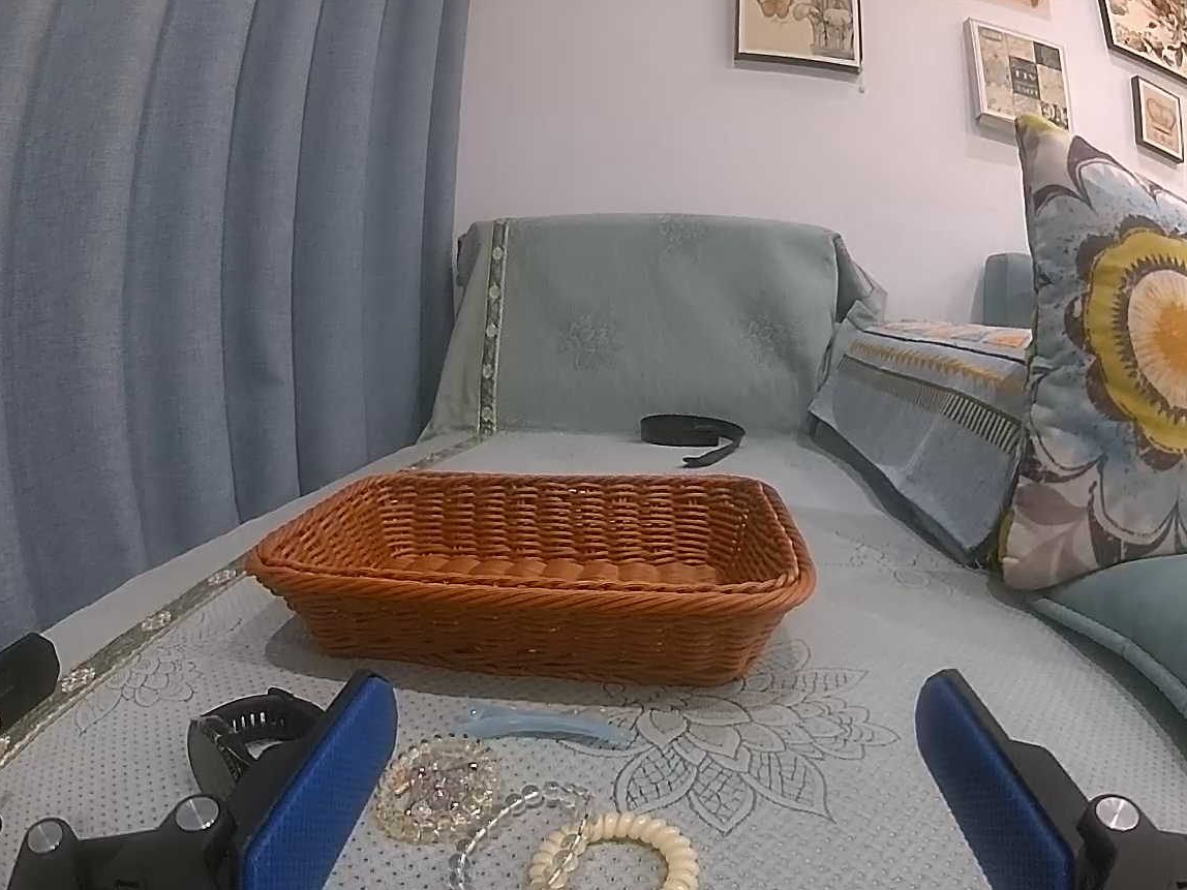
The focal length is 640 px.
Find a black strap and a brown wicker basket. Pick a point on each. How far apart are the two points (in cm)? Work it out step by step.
Black strap: pixel (668, 428), depth ≈ 110.8 cm
Brown wicker basket: pixel (594, 606), depth ≈ 26.3 cm
Gap across the image ≈ 18.0 cm
Depth gap = 110.8 - 26.3 = 84.5 cm
Straight-line distance = sqrt(gap across the image^2 + depth gap^2) = sqrt(18.0^2 + 84.5^2) = 86.4 cm
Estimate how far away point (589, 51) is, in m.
1.215
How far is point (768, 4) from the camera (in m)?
1.151
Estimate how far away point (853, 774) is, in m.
0.240
